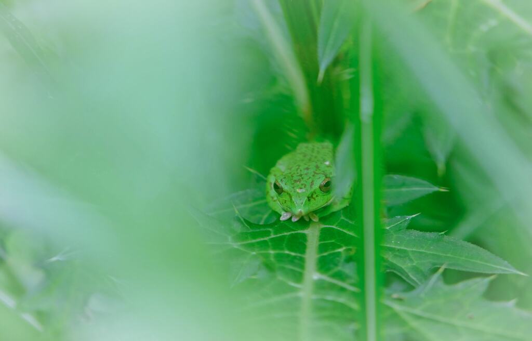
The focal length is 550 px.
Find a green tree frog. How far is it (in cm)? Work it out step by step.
Pixel: (304, 183)
Opposite edges: (286, 220), (324, 142)
Apparent size = sqrt((324 - 286)^2 + (220 - 142)^2) = 87 px
Actual size: about 3.9 cm
Depth = focal length * actual size / apparent size = 550 * 3.9 / 87 = 24.7 cm
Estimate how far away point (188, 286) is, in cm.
9.6
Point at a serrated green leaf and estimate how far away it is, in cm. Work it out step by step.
Pixel: (295, 273)
Opposite edges: (195, 211), (353, 315)
Apparent size = sqrt((353 - 195)^2 + (315 - 211)^2) = 189 px
Actual size: about 6.7 cm
Depth = focal length * actual size / apparent size = 550 * 6.7 / 189 = 19.5 cm
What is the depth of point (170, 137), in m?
0.096
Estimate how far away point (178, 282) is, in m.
0.095
